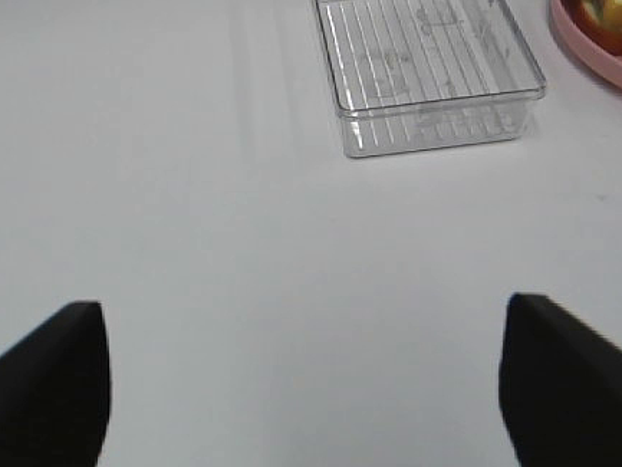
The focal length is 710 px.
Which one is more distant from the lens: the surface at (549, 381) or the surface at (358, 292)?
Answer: surface at (358, 292)
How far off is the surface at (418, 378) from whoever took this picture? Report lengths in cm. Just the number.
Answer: 38.3
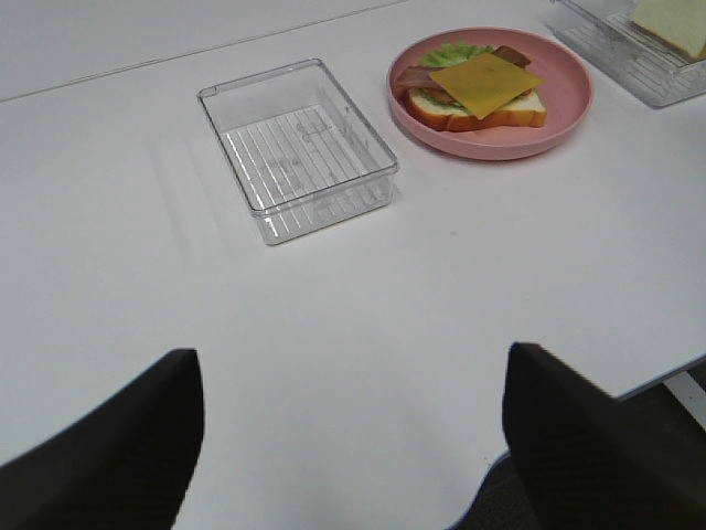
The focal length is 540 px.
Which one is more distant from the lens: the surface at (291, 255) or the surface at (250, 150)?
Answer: surface at (250, 150)
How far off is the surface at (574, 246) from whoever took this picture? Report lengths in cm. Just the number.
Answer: 46.0
